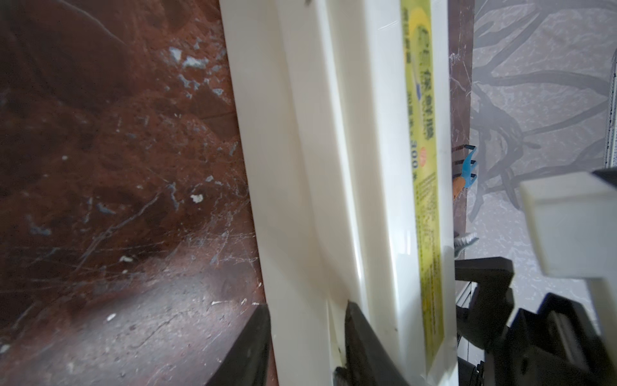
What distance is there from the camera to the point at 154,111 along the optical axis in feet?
0.36

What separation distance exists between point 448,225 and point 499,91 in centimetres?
61.4

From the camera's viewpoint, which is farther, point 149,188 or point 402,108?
point 149,188

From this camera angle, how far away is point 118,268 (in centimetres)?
10.4

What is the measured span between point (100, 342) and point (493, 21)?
2.763ft

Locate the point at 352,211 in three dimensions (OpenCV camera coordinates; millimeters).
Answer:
(19, 8, 90)

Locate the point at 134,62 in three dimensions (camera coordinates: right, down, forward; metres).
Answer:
(-0.083, -0.059, 0.104)

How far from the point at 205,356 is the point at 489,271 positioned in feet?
0.66

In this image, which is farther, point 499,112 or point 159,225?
point 499,112

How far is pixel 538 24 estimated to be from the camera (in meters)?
0.48

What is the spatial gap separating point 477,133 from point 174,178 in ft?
2.34

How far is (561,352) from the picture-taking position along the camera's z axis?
12.0cm

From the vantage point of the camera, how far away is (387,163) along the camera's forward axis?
0.08 meters

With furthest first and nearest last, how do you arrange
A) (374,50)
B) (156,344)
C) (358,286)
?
(156,344) → (358,286) → (374,50)

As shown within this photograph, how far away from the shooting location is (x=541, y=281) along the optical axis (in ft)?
1.69

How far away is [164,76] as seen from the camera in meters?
0.11

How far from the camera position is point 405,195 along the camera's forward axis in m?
0.09

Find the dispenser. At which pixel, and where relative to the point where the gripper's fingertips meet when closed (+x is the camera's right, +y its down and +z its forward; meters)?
(377, 167), offset (0.026, -0.059, -0.015)
